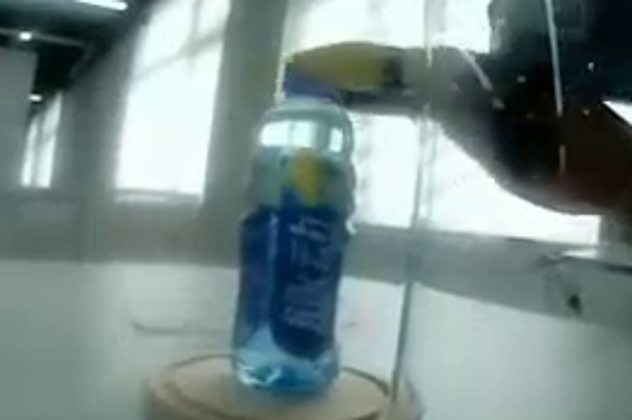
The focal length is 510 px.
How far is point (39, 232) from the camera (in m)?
1.046
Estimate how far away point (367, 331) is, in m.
0.666
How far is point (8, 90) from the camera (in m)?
4.102
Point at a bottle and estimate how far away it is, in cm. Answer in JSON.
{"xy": [293, 240], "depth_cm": 30.0}
